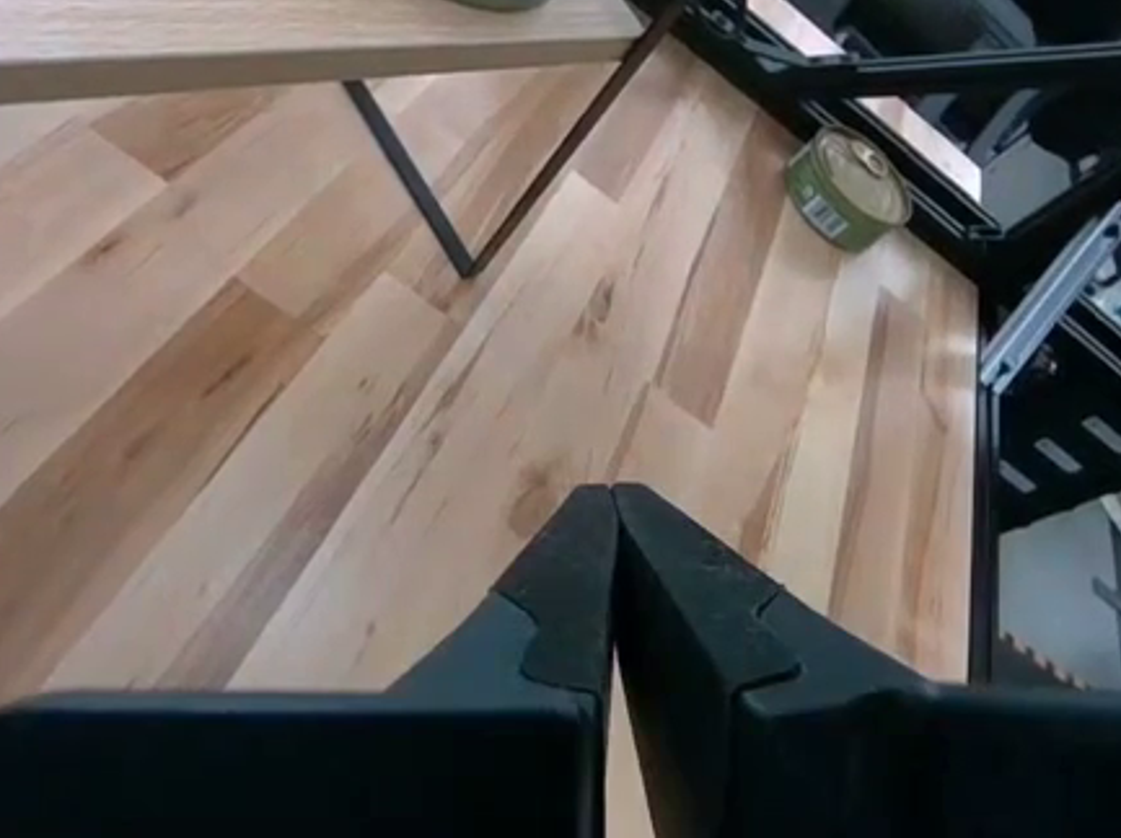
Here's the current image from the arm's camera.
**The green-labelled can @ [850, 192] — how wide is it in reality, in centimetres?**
7.9

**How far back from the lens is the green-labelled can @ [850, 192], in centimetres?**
56.2

